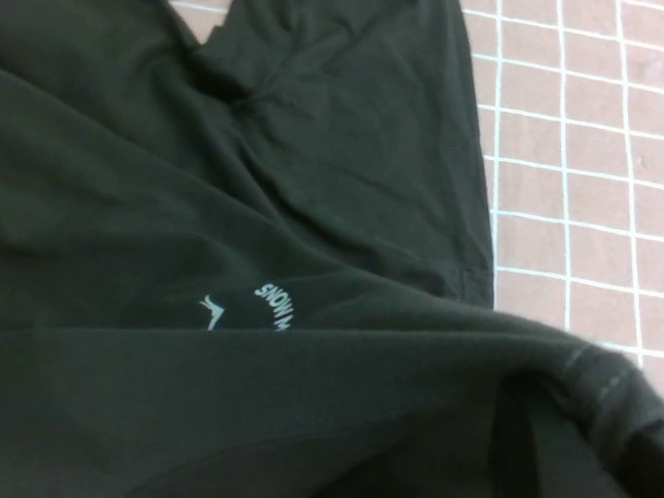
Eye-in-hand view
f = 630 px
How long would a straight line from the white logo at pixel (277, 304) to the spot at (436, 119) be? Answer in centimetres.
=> distance from the white logo at pixel (277, 304) to the spot at (436, 119) is roughly 18.2 centimetres
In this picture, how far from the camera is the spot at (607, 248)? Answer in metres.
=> In this image, the depth of the spot at (607, 248) is roughly 0.439 metres.
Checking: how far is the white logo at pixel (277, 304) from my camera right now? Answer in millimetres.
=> The depth of the white logo at pixel (277, 304) is 379 millimetres.
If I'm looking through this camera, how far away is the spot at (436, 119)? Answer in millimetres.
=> The range from the camera to the spot at (436, 119) is 453 millimetres.
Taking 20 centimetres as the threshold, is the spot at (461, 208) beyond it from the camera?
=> yes
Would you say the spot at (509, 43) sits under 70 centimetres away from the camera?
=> yes
